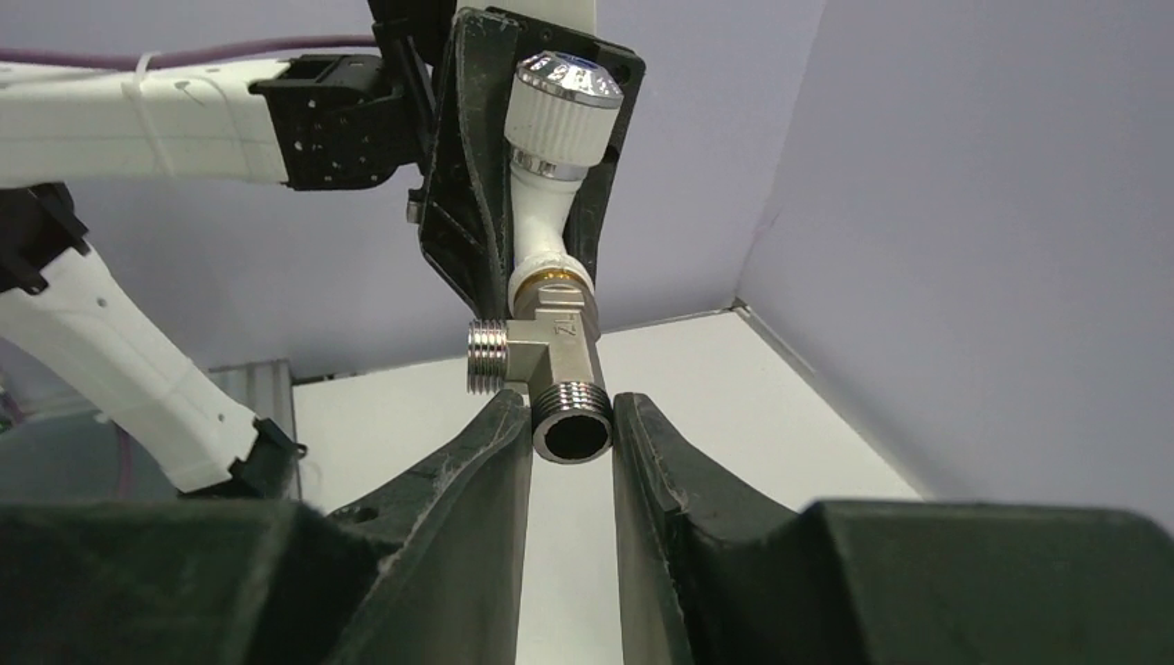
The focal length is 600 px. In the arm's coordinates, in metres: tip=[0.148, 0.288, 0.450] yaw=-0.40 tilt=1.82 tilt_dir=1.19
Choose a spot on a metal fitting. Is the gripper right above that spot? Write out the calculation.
Metal fitting: pixel (532, 349)
Spot straight below the gripper: (572, 403)
Error right in the image ≈ -0.011 m
Error up in the image ≈ 0.015 m
Image right, in the arm's axes = (cos(yaw), sin(yaw)) = (cos(-0.40), sin(-0.40)) = (0.921, -0.389)
Image up, in the arm's axes = (-sin(yaw), cos(yaw)) = (0.389, 0.921)
Move = error right * image right + error up * image up = -0.011 * (0.921, -0.389) + 0.015 * (0.389, 0.921) = (-0.004, 0.018) m
Goal = tip + move = (0.148, 0.288) + (-0.004, 0.018) = (0.144, 0.306) m
Distance to move = sqrt((-0.004)^2 + 0.018^2) = 0.018 m
Lined up (within 0.02 m)? 0.018 < 0.02, so yes
